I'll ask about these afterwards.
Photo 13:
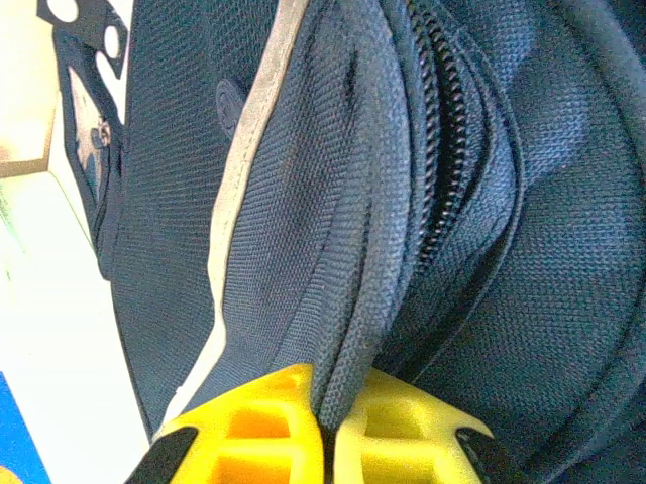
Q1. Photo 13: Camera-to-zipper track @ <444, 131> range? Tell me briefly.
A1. Close to 7.3 cm.

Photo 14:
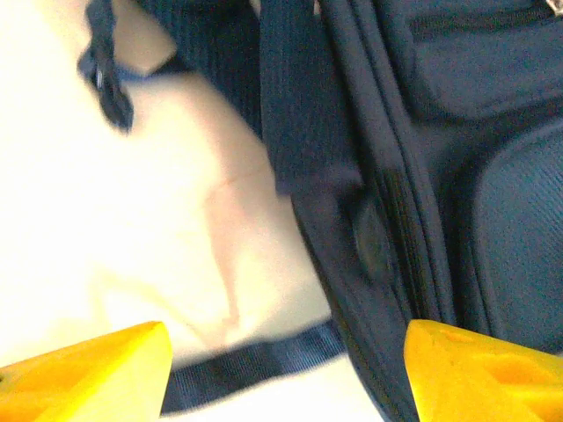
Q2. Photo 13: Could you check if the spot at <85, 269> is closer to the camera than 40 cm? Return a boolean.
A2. False

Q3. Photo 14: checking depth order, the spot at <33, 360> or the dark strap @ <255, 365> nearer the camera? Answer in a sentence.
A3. It looks like the spot at <33, 360> is nearer.

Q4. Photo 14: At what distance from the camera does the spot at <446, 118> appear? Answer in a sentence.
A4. That's 16.2 cm.

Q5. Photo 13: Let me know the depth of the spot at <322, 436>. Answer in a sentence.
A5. The spot at <322, 436> sits about 6.9 cm away.

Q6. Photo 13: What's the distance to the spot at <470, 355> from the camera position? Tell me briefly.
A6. Roughly 9.3 cm from the viewpoint.

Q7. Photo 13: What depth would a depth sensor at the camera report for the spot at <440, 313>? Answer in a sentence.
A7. It's about 9.2 cm away.

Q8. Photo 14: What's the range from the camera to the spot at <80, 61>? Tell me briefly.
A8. 16.5 cm from the camera.

